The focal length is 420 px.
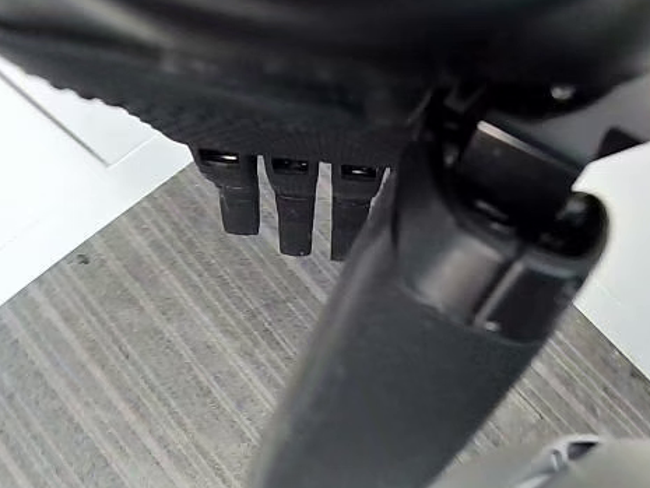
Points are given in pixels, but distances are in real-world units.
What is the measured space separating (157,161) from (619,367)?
777 millimetres

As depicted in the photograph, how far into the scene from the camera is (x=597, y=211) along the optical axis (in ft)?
0.187

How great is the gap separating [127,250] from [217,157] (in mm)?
677

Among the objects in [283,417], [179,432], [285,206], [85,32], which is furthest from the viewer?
[179,432]

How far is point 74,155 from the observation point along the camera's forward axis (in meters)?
0.596

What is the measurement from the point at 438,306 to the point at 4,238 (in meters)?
0.734

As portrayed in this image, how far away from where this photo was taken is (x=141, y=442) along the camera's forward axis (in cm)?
63.9

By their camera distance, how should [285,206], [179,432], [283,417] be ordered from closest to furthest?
[283,417], [285,206], [179,432]

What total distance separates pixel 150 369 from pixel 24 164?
1.049 ft

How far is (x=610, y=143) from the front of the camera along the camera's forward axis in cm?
5.3

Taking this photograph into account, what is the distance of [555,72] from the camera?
4.9 cm

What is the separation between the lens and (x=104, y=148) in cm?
61.9

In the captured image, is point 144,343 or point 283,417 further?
point 144,343

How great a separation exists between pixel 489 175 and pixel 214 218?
0.696 meters

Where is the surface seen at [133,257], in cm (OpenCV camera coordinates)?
(-30.4, 2.5, 72.0)

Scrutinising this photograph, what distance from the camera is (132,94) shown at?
6.2 centimetres

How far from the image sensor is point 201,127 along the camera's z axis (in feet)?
0.240

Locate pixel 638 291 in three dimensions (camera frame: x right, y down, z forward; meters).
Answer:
(0.380, 0.057, 0.478)

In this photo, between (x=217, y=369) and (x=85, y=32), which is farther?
(x=217, y=369)

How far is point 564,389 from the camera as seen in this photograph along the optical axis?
58.8 cm

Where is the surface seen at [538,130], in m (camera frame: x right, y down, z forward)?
(0.026, -0.014, 0.050)

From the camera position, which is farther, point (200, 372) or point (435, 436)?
point (200, 372)

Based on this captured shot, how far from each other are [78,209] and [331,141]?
2.331 ft
